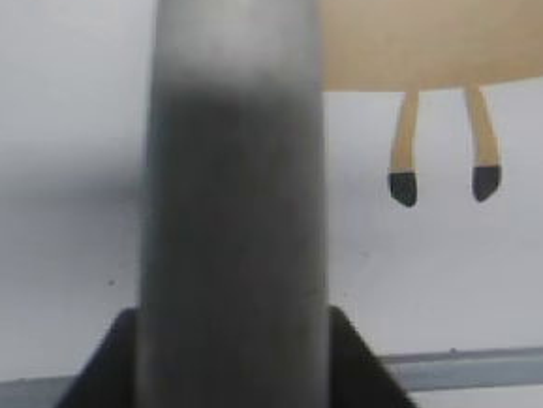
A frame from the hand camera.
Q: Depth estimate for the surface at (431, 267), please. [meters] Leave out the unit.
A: 0.185
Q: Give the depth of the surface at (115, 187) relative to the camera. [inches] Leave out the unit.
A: 7.2
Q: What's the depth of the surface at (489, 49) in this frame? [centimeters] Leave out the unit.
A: 17.5
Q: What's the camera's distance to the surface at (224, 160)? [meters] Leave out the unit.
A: 0.082
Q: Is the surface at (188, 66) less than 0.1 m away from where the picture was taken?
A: yes
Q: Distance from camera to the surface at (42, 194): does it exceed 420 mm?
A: no
